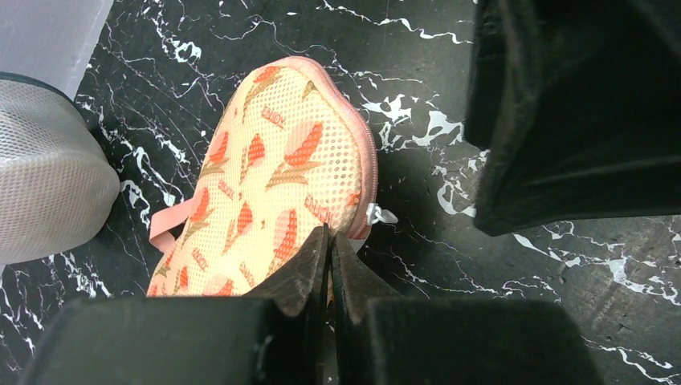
| the surface at (570, 277) depth estimate | 20.0 centimetres |
| spatial distance the surface at (570, 277) to the surface at (155, 58) | 44.5 centimetres |
| the surface at (285, 67) camera depth | 17.7 centimetres |
| the surface at (155, 58) depth (from camera) | 39.4 centimetres |
